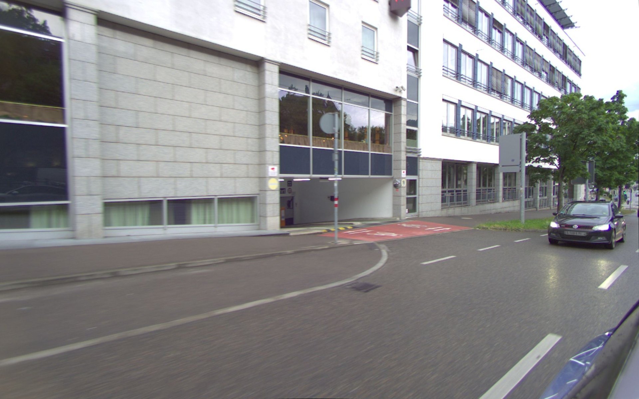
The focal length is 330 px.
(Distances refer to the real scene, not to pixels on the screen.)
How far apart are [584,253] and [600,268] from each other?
6.55 feet

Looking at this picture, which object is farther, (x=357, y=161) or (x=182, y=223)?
(x=357, y=161)

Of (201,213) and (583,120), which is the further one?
(583,120)

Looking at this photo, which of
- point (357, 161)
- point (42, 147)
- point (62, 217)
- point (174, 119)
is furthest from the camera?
point (357, 161)

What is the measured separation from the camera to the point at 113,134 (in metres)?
9.27

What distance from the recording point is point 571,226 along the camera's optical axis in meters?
10.3

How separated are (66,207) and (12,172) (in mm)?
1385

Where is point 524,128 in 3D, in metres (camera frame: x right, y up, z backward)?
(12.58, 3.92, -19.91)

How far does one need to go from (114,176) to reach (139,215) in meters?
1.37

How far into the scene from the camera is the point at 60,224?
8.77 m

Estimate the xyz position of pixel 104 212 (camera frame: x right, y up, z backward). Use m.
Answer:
(-6.10, -0.48, -9.56)

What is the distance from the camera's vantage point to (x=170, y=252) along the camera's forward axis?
7067 millimetres

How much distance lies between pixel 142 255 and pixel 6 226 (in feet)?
14.7

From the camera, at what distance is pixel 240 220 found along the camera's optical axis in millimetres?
12474

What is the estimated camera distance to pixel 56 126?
8.47m

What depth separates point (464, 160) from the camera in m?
24.7

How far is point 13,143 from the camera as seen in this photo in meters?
7.96

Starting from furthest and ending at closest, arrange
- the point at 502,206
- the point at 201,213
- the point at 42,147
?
the point at 502,206
the point at 201,213
the point at 42,147

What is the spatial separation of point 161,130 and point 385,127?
11993mm

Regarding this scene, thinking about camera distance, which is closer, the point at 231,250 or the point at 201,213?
the point at 231,250

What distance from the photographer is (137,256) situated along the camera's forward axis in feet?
21.9

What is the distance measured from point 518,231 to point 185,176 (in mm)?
13471

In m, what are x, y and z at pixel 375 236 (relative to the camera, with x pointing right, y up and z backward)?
(2.07, -1.34, -11.31)
